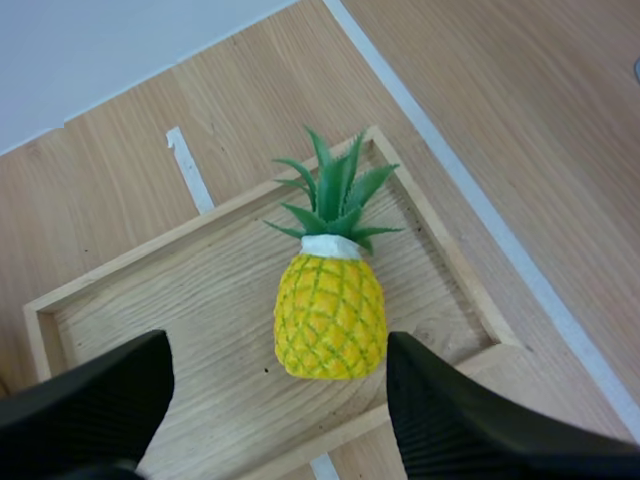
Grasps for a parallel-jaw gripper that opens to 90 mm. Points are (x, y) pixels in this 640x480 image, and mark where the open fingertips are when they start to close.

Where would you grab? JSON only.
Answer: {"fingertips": [[277, 254], [397, 266]]}

